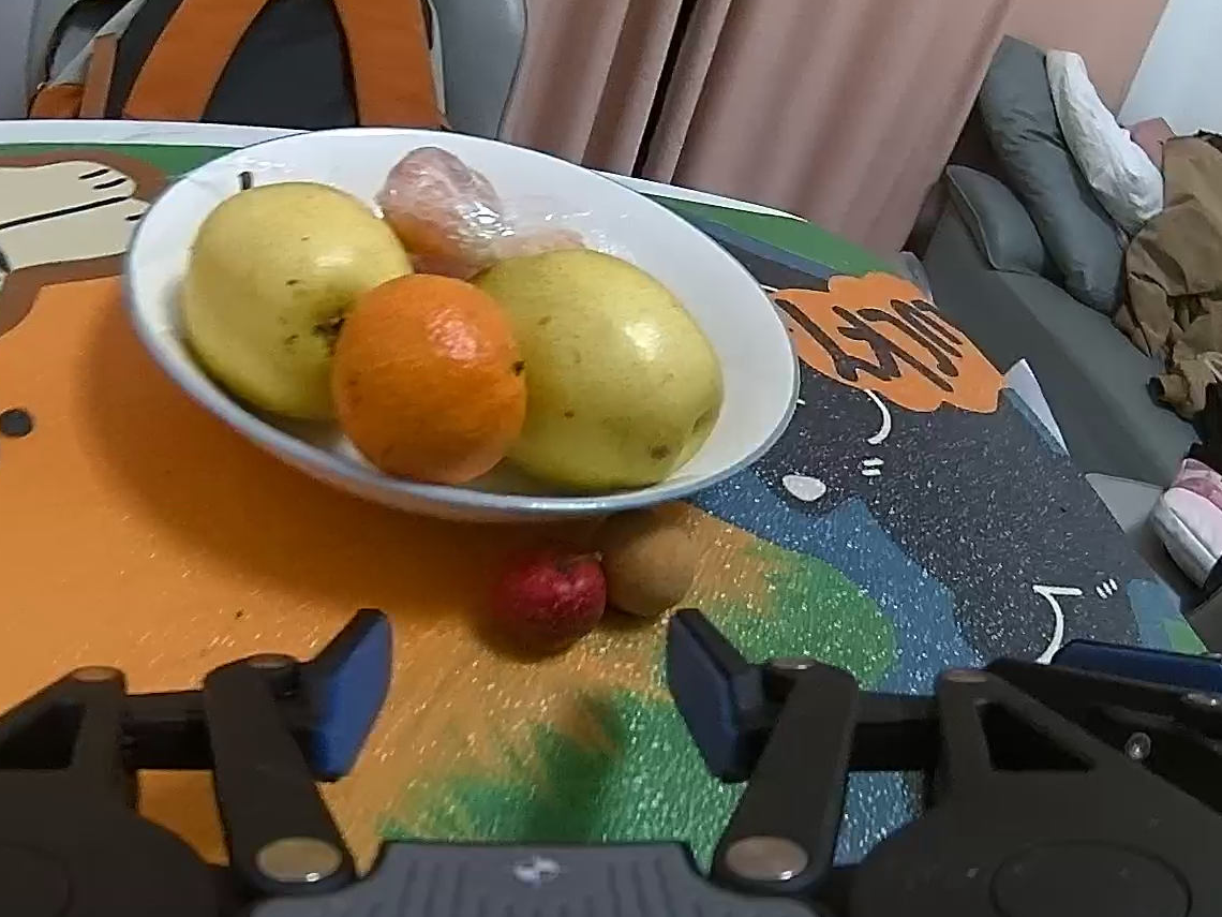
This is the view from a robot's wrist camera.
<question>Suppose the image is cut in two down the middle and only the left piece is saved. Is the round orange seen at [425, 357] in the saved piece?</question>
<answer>yes</answer>
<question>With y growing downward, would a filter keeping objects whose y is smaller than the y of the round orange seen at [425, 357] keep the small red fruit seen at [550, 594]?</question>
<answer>no</answer>
